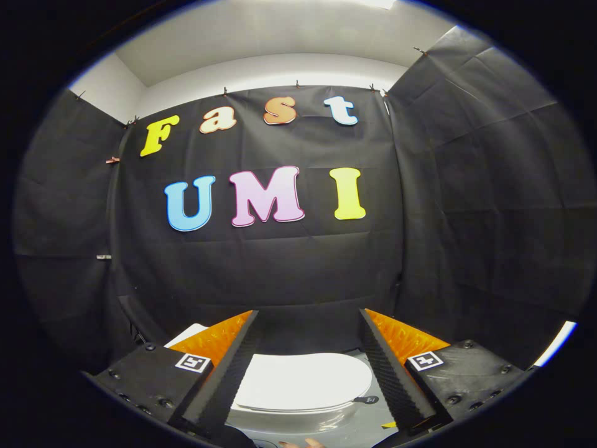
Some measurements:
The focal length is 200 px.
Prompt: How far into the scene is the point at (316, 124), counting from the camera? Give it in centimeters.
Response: Its depth is about 109.9 centimeters.

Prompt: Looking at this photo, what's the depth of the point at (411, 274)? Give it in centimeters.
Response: Maybe 94.7 centimeters.

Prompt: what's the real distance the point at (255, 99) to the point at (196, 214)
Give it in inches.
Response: Best guess: 37.0 inches.

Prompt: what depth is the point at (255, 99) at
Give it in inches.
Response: That's 43.7 inches.

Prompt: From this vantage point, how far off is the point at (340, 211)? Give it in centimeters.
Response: About 99.2 centimeters.

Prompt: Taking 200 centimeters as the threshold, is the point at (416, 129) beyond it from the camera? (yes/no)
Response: No.

